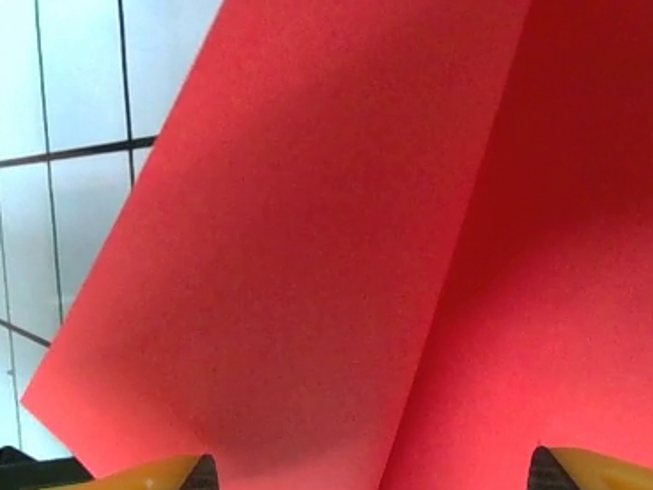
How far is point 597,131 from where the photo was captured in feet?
0.402

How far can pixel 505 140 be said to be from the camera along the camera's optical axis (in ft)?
0.453

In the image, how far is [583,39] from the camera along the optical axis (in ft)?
0.402

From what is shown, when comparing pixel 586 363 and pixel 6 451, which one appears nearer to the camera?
pixel 586 363

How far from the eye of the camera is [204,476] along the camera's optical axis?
0.302ft

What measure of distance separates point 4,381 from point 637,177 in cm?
45.3

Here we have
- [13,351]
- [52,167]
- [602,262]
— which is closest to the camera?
[602,262]

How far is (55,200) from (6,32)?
0.112m

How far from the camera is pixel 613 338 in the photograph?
12.5 cm

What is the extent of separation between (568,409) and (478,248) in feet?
0.120

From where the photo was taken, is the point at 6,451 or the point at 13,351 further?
the point at 13,351

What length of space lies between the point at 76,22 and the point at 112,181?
7.6 cm

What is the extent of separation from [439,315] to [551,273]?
31 mm

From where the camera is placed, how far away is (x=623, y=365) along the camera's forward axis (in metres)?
0.124

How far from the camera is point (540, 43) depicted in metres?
0.129

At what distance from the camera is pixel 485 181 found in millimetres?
142

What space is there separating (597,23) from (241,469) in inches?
3.89

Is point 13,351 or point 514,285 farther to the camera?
point 13,351

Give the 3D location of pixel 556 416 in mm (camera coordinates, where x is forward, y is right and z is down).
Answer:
(136, 45, 34)

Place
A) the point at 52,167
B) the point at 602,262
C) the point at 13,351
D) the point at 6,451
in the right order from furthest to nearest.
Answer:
the point at 13,351 → the point at 52,167 → the point at 6,451 → the point at 602,262

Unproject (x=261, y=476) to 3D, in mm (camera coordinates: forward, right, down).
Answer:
(121, -11, 40)

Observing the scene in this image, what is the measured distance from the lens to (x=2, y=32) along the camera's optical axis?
0.399 metres

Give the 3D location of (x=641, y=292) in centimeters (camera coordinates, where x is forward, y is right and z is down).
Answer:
(12.0, 5.5, 0.8)
